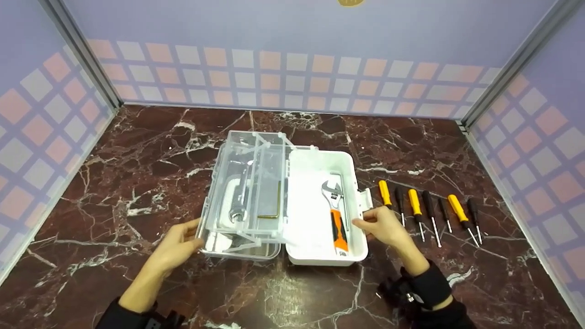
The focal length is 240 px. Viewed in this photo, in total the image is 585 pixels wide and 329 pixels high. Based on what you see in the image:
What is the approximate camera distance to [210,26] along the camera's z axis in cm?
62.7

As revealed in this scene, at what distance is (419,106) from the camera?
82.2cm

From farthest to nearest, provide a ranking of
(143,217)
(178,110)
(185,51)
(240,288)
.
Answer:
(178,110) > (185,51) > (143,217) > (240,288)

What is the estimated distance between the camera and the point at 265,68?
28.31 inches

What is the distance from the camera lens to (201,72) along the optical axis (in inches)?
28.57

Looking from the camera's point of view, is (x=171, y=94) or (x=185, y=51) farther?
(x=171, y=94)

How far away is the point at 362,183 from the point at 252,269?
1.146 ft

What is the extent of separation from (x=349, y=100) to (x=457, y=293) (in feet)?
1.955

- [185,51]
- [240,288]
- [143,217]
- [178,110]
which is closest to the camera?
[240,288]

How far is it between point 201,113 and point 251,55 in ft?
0.778

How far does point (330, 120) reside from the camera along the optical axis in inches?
30.75

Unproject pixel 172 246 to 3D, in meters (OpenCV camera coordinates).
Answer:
(-0.190, 0.120, 0.373)

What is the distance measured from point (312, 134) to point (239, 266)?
1.410ft

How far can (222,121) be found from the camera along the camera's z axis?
2.436 ft

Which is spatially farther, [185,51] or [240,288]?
[185,51]

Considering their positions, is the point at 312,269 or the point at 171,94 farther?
the point at 171,94

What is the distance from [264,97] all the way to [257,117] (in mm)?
77

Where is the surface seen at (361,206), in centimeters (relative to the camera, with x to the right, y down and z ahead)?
(14.5, 8.1, 52.0)

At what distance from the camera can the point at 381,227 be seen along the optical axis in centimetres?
44.7

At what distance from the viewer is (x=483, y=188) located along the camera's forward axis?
65.7 cm

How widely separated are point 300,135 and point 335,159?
164mm

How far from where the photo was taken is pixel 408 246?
0.418 m

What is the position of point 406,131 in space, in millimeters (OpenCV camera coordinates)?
(362, -121, 779)
